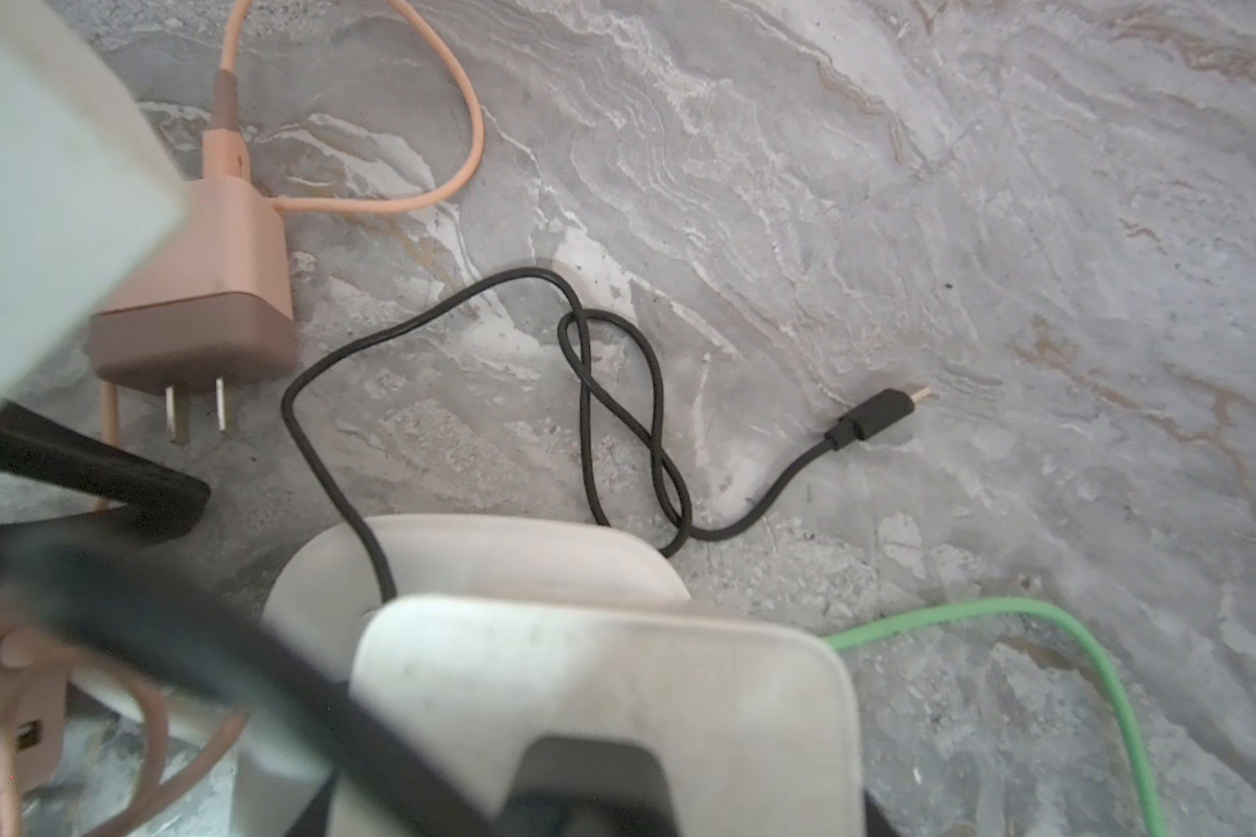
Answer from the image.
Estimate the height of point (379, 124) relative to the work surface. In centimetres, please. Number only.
0.0
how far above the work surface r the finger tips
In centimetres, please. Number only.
5.1
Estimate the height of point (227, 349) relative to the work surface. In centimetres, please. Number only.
2.3
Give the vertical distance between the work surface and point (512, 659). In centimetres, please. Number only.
8.7
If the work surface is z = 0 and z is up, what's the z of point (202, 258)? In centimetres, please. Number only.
2.6
